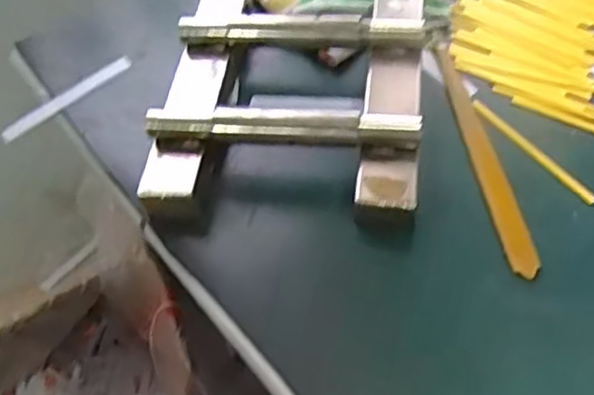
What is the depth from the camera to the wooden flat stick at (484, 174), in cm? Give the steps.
Edge pixels: (437, 43), (531, 280)
True size across the line of sight: about 17.3 cm
Apparent size = sqrt((531 - 437)^2 + (280 - 43)^2) = 255 px
Focal length: about 650 px
Depth = focal length * true size / apparent size = 650 * 17.3 / 255 = 44.1 cm
